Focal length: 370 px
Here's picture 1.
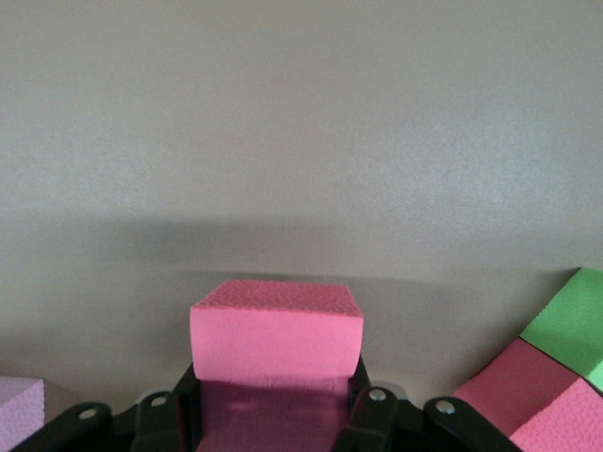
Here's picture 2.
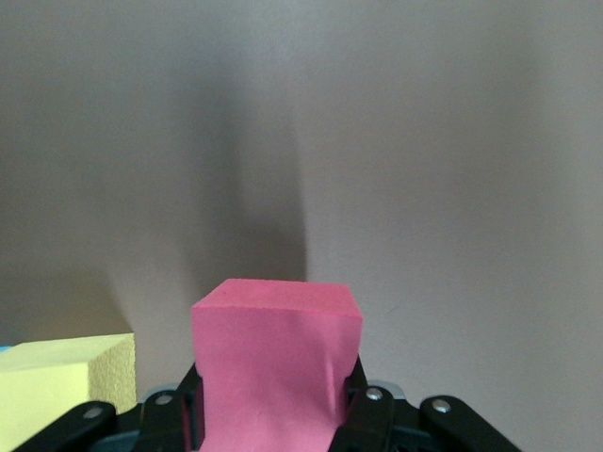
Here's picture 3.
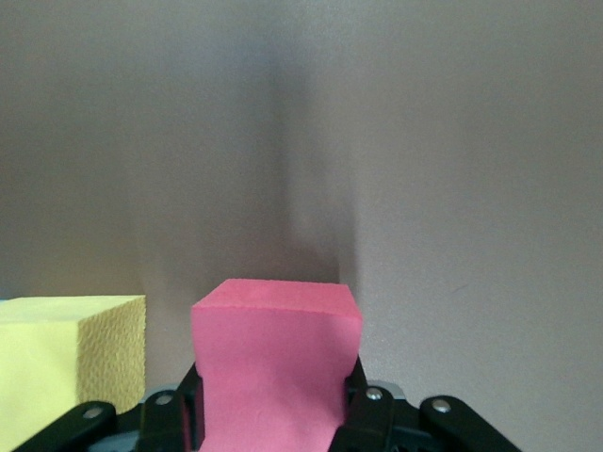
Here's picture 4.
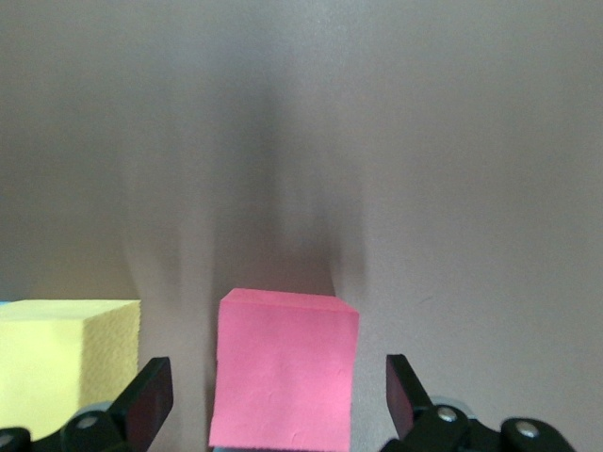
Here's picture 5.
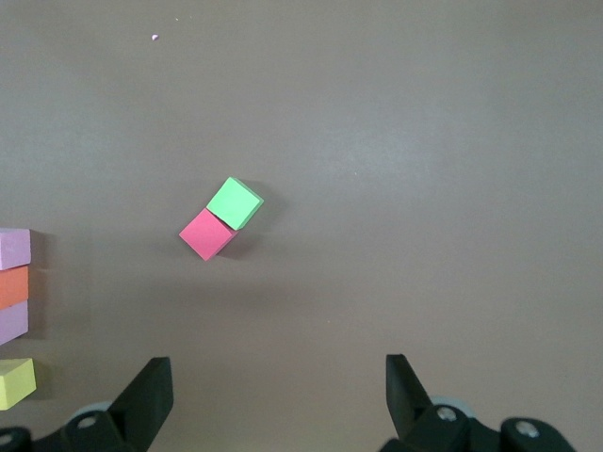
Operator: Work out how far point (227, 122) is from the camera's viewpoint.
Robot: 23.6 inches.
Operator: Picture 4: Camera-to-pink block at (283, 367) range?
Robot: 5.9 inches.
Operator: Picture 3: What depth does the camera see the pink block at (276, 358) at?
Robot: 4.9 inches.
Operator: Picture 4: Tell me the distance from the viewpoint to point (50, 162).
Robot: 8.2 inches.
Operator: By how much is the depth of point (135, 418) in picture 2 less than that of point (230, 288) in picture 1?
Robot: 1.7 inches.
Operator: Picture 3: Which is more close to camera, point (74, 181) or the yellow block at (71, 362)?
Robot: The yellow block at (71, 362).
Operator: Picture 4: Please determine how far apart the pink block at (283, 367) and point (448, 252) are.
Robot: 5.0 inches.
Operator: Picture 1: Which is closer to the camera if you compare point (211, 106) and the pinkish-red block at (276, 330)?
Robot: The pinkish-red block at (276, 330).
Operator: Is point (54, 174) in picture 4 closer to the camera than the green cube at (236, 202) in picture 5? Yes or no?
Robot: Yes.
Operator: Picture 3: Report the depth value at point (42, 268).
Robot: 7.3 inches.
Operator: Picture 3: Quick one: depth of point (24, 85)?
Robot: 7.4 inches.
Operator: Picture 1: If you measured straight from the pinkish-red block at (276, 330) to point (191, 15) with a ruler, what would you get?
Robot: 8.4 inches.
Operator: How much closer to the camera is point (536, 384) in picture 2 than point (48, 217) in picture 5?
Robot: 14.4 inches.
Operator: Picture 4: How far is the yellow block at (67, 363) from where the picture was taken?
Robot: 5.7 inches.
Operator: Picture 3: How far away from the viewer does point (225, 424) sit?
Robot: 5.1 inches.
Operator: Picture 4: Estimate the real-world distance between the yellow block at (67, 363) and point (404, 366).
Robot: 5.2 inches.
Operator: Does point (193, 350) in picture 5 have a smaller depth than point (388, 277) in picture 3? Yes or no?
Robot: No.
